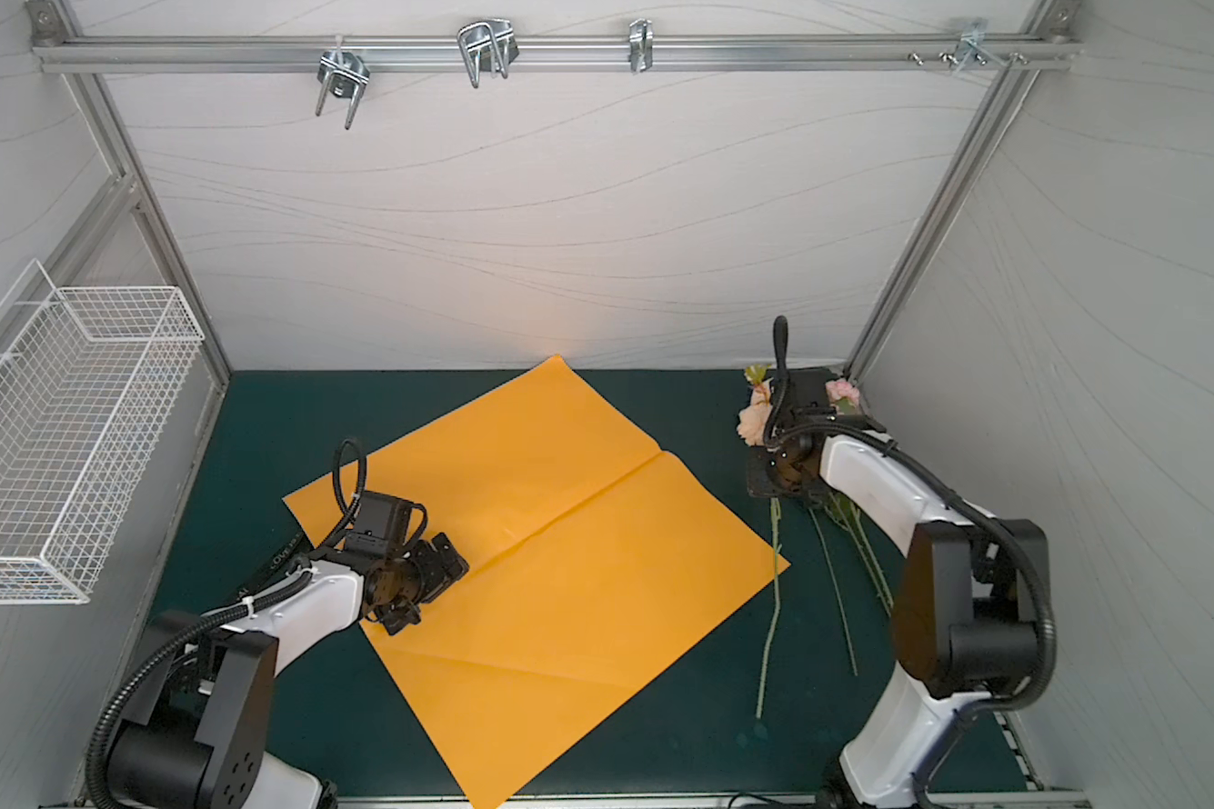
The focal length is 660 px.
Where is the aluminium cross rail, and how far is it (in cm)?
(41, 52), 78.1 cm
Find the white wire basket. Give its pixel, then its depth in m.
(21, 472), 0.700 m
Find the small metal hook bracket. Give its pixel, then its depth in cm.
(641, 54), 79.6 cm
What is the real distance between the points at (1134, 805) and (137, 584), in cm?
128.2
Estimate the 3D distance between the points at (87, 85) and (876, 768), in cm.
118.5
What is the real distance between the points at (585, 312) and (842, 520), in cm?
53.7
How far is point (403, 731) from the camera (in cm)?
84.3
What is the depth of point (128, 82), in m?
0.873
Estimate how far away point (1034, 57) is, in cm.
81.1
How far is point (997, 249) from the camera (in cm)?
92.7
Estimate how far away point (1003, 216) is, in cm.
91.5
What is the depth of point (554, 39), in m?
0.818
